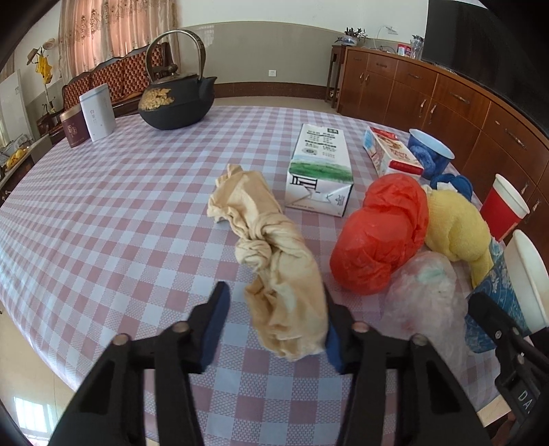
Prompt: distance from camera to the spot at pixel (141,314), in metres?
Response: 0.12 metres

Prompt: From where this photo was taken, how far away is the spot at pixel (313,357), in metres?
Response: 0.11 metres

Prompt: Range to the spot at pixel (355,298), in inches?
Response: 5 inches

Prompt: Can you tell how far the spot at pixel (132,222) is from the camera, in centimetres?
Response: 17 centimetres

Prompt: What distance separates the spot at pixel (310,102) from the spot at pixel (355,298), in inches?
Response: 99 inches

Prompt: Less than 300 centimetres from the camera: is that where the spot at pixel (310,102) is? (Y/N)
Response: Y

